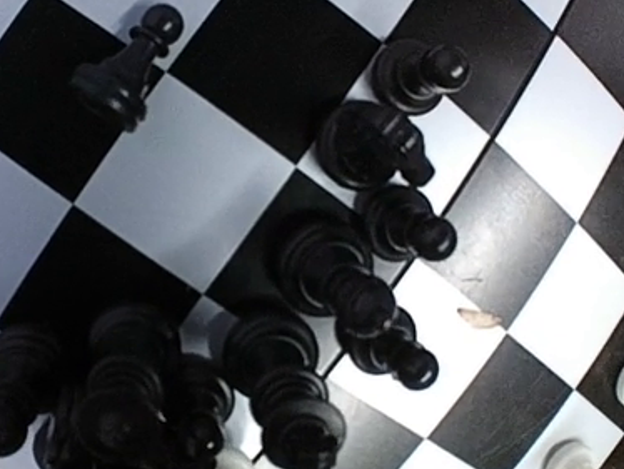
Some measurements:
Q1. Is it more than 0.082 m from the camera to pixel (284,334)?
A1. yes

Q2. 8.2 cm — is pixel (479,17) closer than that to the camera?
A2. no

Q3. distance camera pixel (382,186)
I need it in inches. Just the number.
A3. 4.5

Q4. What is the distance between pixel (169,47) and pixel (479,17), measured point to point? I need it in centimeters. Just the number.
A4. 6.7

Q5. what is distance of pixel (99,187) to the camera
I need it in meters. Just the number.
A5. 0.104

